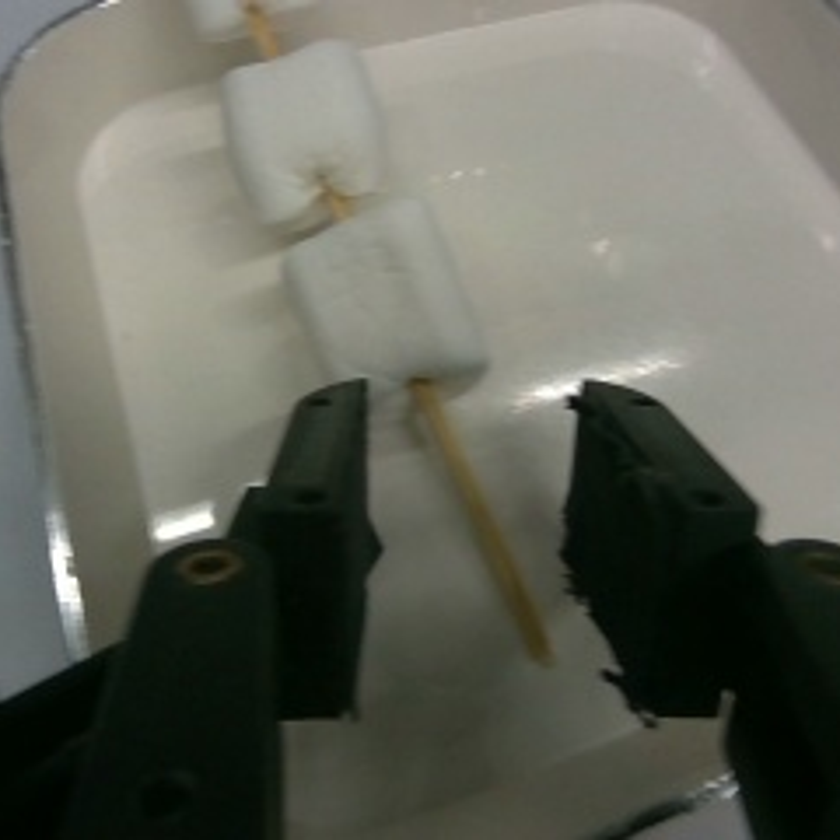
The white marshmallow at pixel (302, 113) and the wooden skewer at pixel (425, 393) are 0.05 m apart.
The distance from the camera to the shallow white tray at pixel (743, 250) is 0.14 m.
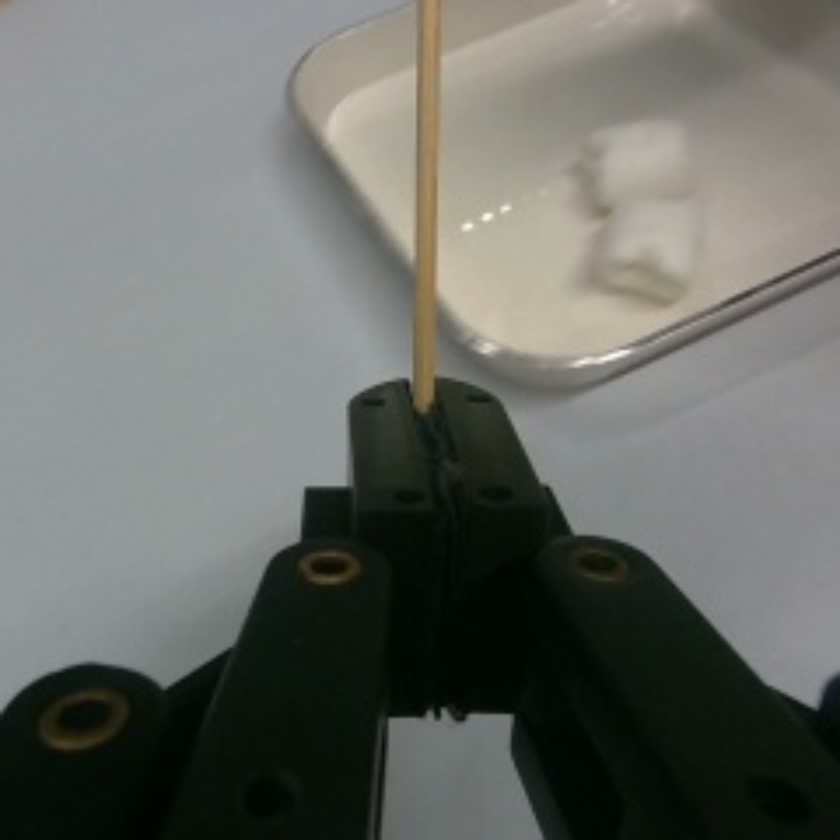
The distance from the camera to the white marshmallow at pixel (652, 232) is 0.18 m.
